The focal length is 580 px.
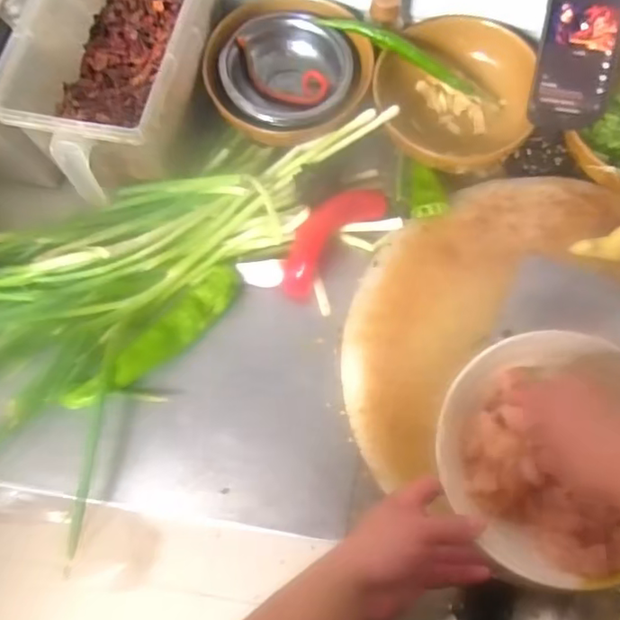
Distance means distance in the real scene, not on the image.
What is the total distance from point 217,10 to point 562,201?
0.46 metres

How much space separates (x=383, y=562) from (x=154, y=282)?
1.196 ft

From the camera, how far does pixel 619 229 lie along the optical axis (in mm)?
609

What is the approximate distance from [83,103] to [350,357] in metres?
0.40

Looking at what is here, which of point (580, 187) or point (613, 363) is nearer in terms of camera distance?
point (613, 363)

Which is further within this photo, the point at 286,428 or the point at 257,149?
the point at 257,149

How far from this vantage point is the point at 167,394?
2.009 ft

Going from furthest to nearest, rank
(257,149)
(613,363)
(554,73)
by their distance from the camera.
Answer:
(257,149)
(554,73)
(613,363)

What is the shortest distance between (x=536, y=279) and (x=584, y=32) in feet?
0.83

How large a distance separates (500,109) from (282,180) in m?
0.28

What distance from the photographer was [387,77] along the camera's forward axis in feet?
2.22

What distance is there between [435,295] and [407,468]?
183 millimetres

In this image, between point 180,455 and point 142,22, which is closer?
point 180,455

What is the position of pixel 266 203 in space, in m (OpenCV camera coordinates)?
(-0.046, -0.115, 0.649)

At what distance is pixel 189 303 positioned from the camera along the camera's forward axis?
2.049 feet

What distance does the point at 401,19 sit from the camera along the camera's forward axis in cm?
67.9

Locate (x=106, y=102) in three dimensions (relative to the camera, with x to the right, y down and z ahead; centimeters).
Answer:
(-22.1, -22.7, 67.2)

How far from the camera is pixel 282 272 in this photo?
647 mm

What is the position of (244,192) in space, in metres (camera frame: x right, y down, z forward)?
(-0.070, -0.127, 0.648)

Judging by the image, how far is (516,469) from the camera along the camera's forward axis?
481mm

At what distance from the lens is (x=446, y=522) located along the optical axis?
0.43m

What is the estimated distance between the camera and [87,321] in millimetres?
606

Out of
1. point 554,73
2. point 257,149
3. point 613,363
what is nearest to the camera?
point 613,363
